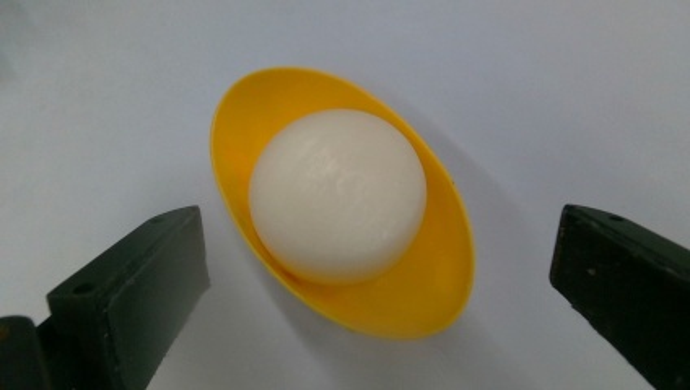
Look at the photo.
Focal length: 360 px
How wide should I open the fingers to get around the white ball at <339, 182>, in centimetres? 6.4 centimetres
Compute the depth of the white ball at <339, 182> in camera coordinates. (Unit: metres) 0.123 metres
